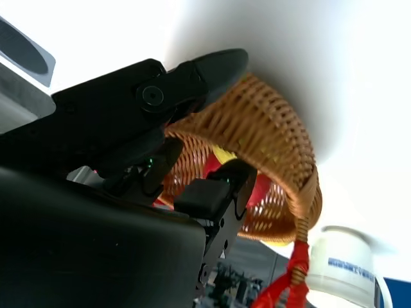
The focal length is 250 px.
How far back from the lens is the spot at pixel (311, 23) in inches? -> 6.1 inches
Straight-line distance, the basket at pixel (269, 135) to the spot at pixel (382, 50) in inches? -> 3.3 inches
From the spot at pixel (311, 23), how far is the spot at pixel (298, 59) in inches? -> 1.0 inches
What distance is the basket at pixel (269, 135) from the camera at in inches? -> 6.4 inches
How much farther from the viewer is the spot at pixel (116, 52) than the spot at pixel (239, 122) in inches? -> 3.1 inches
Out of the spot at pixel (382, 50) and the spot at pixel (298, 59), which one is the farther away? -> The spot at pixel (298, 59)
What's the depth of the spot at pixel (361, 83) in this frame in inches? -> 6.9 inches
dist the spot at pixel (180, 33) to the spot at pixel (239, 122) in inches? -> 3.6 inches
